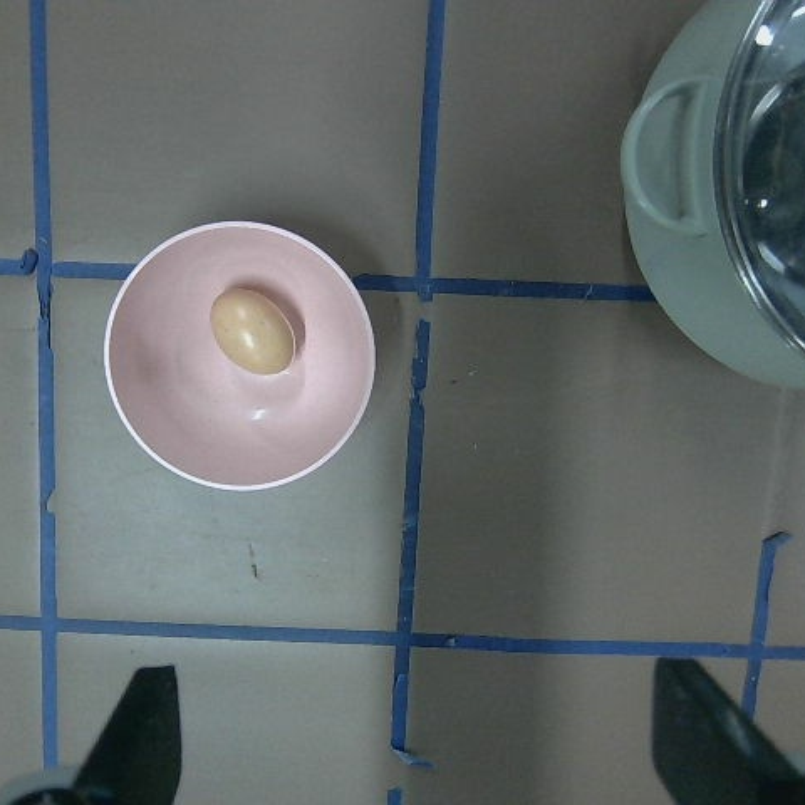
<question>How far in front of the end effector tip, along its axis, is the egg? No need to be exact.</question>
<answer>30 cm.</answer>
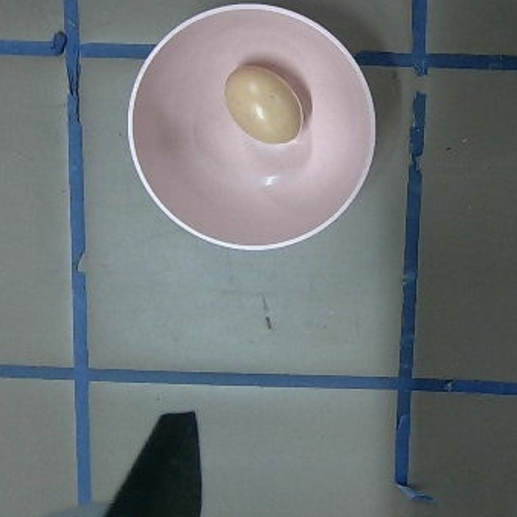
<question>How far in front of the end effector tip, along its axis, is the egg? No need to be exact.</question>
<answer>30 cm.</answer>
